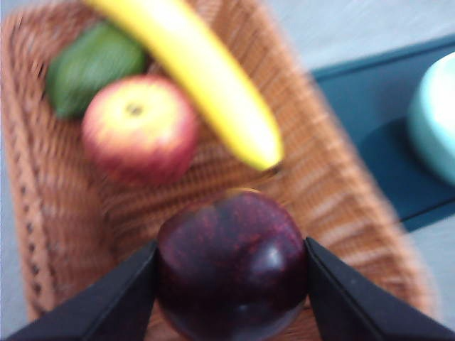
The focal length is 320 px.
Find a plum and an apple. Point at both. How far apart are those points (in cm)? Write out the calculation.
Plum: at (232, 273), depth ~ 9.3 cm
Apple: at (138, 128), depth ~ 18.2 cm
Offset across the image ~ 7.5 cm
Depth offset = 18.2 - 9.3 = 8.9 cm
Straight-line distance = sqrt(offset across the image**2 + depth offset**2) = sqrt(7.5**2 + 8.9**2) = 11.6 cm
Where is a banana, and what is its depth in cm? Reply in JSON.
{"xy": [207, 79], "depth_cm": 22.2}
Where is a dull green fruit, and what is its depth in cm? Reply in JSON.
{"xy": [92, 67], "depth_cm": 21.4}
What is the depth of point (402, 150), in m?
0.276
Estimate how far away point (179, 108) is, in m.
0.195
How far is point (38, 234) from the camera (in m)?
0.171
